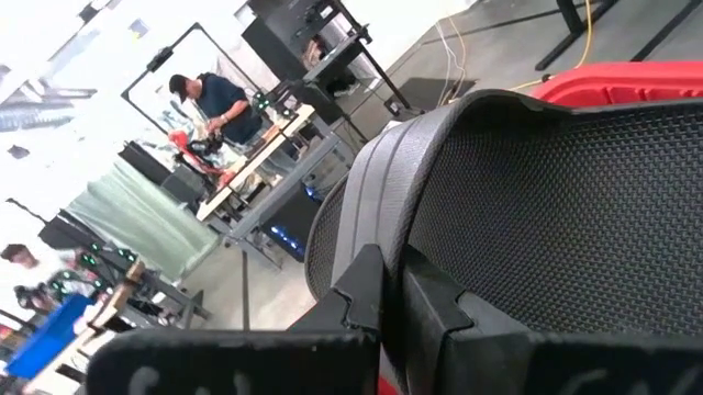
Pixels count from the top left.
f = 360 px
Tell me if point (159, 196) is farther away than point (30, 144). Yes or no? Yes.
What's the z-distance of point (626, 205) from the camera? The camera is 12 cm from point (626, 205).
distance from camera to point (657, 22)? Its depth is about 212 cm.
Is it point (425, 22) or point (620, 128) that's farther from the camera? Point (425, 22), I'd say.
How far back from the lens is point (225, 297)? Close to 350 cm.
